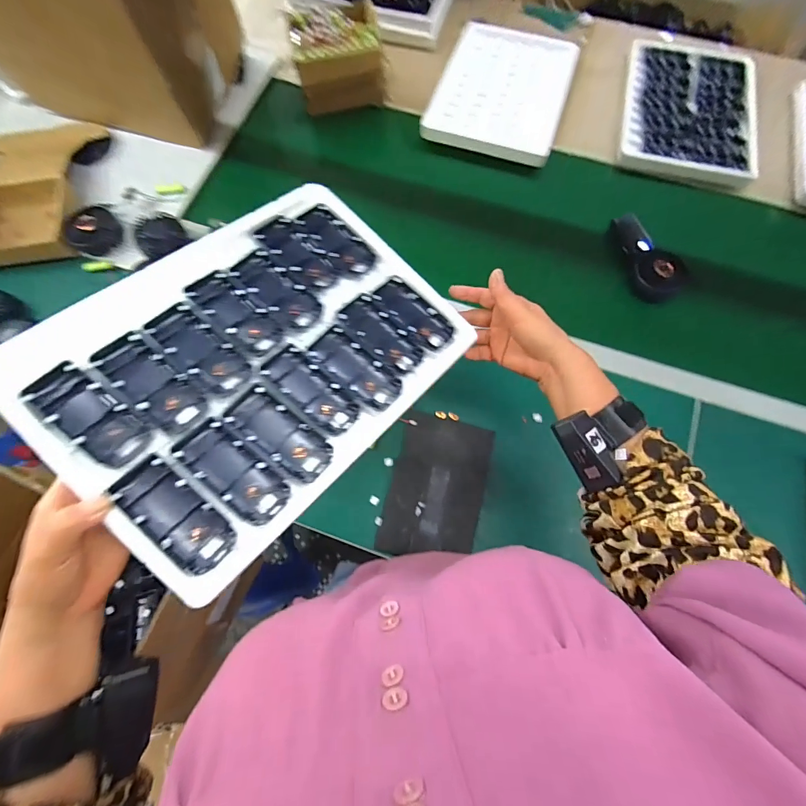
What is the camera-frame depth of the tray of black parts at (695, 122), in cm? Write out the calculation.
Edge pixels: (689, 44), (689, 181)
True size across the line of sight ≈ 27.1 cm
Size in the image = 181 - 44 = 137 px
Focal length ≈ 400 px
Depth = focal length * true size / size in the image = 400 * 27.1 / 137 = 79.1 cm
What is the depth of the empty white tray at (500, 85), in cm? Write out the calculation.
Edge pixels: (439, 79), (563, 110)
True size across the line of sight ≈ 26.2 cm
Size in the image = sqrt((563 - 439)^2 + (110 - 79)^2) = 128 px
Depth = focal length * true size / size in the image = 400 * 26.2 / 128 = 81.9 cm
